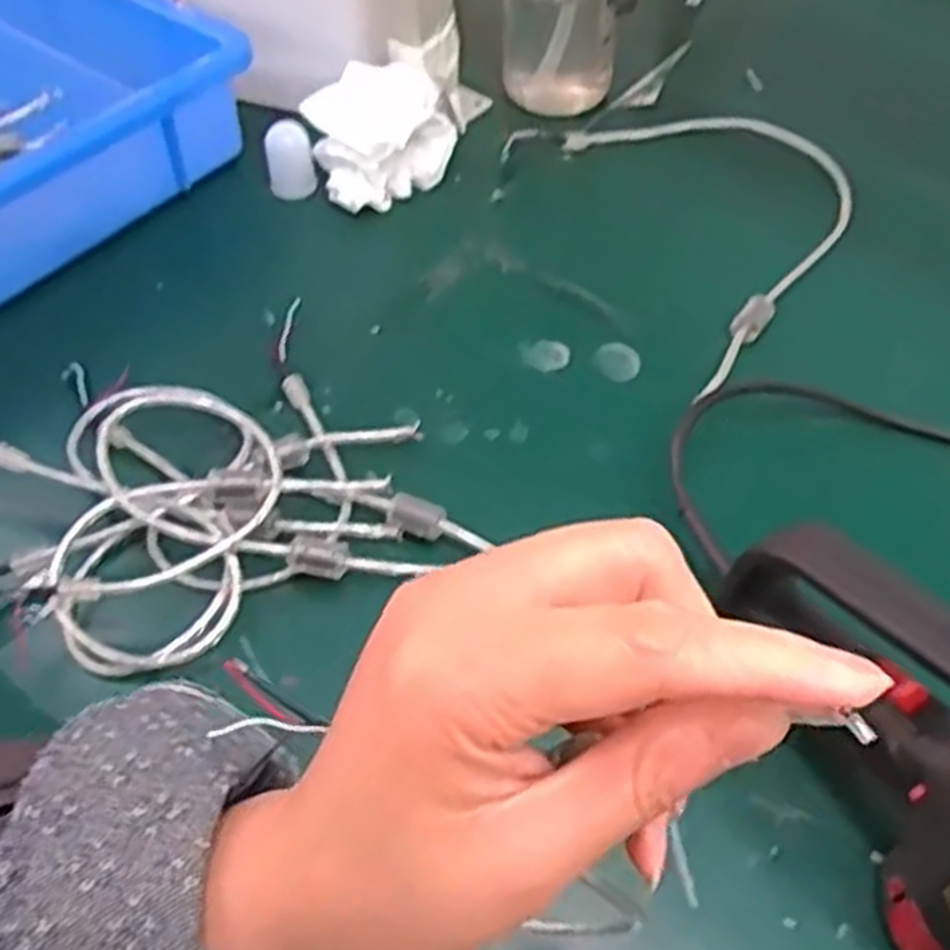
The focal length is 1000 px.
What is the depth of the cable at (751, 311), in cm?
61.7
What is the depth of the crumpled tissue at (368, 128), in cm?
62.4
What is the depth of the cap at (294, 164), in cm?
62.5
